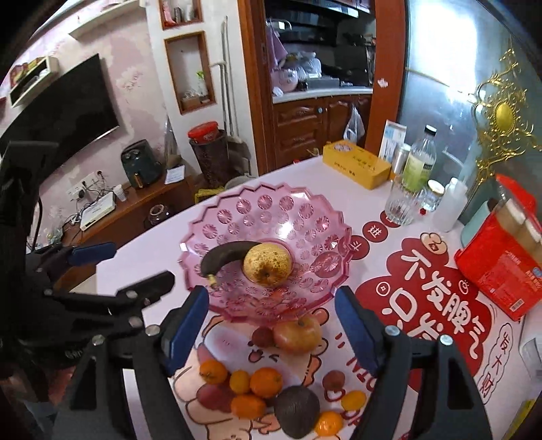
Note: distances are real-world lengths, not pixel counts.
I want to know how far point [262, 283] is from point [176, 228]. 259 mm
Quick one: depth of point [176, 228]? 441 mm
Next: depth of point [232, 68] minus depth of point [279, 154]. -408 mm
